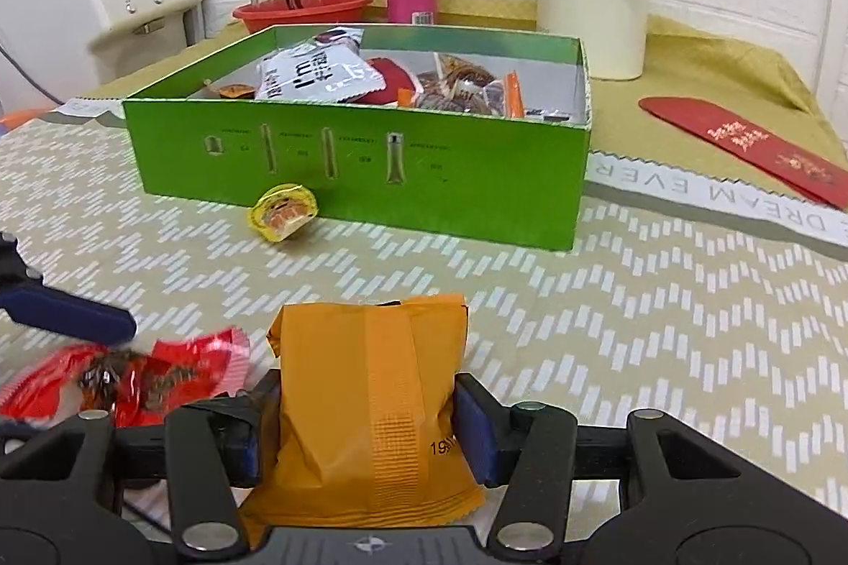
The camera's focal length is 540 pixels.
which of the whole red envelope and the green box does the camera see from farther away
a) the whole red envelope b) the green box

a

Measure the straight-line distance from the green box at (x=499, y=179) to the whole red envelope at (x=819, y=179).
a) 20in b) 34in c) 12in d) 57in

c

